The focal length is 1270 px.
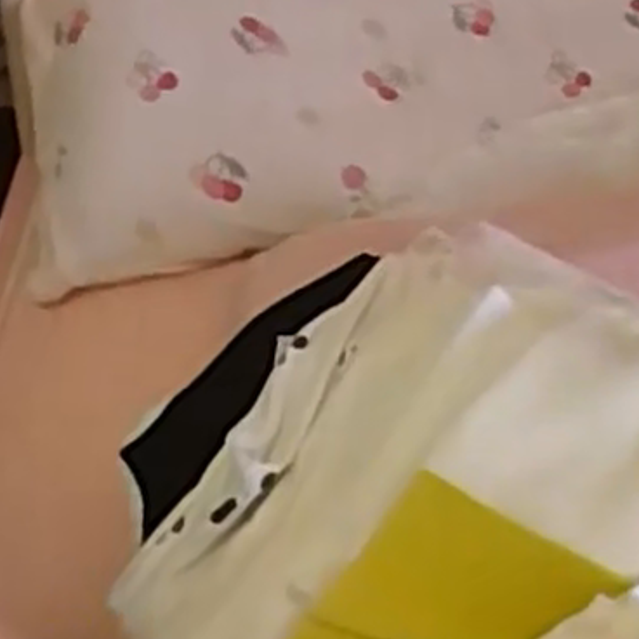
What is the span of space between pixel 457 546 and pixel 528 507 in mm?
36

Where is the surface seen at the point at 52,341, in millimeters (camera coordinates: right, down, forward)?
(-182, 13, 895)

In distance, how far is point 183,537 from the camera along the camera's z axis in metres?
0.642

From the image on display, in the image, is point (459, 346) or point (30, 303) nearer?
point (459, 346)

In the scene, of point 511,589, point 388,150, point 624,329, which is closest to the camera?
point 511,589

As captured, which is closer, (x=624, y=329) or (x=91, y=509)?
(x=624, y=329)

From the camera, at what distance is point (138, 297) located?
2.902ft

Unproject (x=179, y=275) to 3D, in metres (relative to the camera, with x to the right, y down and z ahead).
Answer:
(-0.095, -0.031, 0.876)

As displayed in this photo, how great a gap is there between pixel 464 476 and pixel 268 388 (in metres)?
0.130

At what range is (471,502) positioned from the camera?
56.9 centimetres

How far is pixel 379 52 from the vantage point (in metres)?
0.913

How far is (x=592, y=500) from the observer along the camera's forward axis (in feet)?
1.851

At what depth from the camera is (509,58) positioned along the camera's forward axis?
3.009ft

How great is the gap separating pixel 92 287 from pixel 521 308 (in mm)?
367

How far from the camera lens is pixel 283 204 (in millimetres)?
855

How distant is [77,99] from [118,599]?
38.1cm

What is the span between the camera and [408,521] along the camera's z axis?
57.1 cm

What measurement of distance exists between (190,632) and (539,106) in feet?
1.487

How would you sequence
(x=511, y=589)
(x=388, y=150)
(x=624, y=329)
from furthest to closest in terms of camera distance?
1. (x=388, y=150)
2. (x=624, y=329)
3. (x=511, y=589)

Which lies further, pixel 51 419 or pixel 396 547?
pixel 51 419

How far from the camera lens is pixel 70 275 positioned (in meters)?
0.880

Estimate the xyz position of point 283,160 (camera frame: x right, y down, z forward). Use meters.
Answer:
(-0.024, -0.108, 0.861)

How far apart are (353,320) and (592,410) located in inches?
5.79
